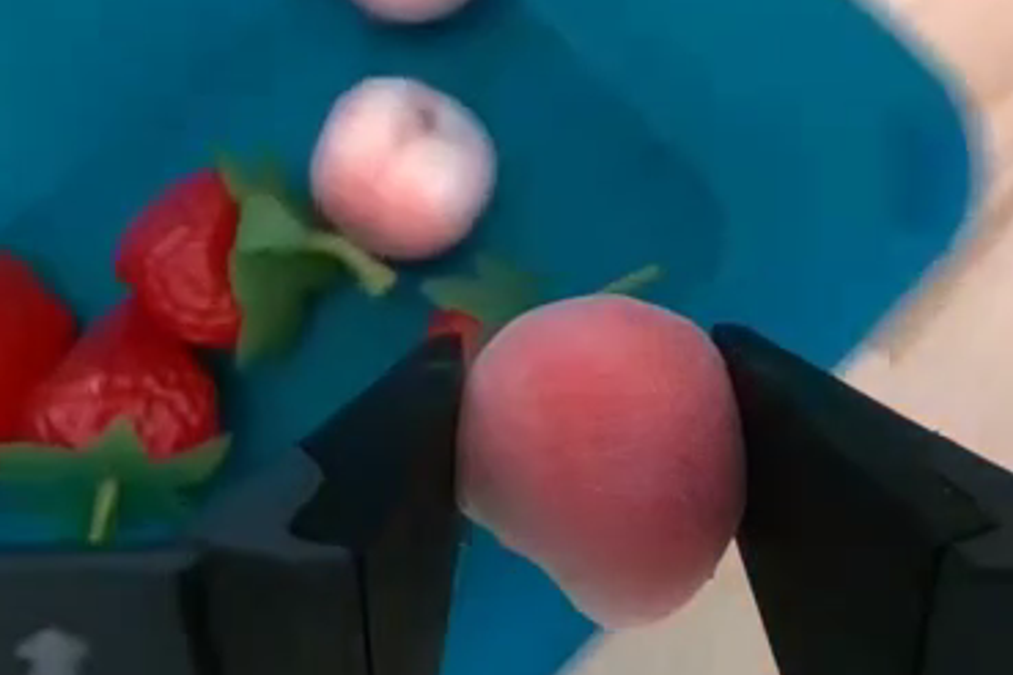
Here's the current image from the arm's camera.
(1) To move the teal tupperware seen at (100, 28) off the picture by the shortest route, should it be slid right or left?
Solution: left
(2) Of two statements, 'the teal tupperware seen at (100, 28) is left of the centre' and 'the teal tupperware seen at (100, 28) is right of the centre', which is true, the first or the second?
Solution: the first
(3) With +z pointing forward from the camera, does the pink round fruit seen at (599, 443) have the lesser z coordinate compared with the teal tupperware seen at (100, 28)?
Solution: yes
